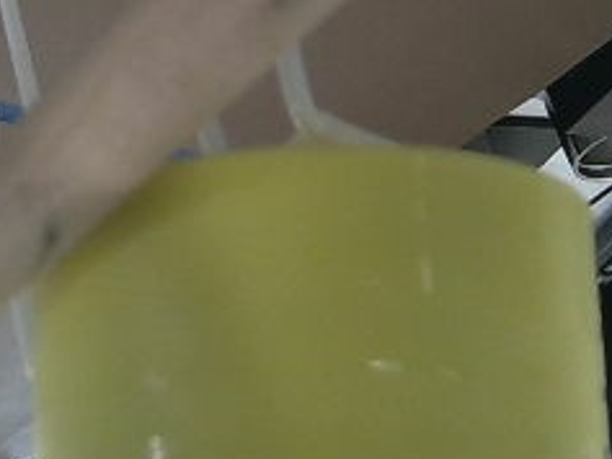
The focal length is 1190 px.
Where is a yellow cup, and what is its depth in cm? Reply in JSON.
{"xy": [321, 370], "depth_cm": 10.7}
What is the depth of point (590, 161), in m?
0.631
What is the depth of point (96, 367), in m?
0.118
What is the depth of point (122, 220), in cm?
12.0
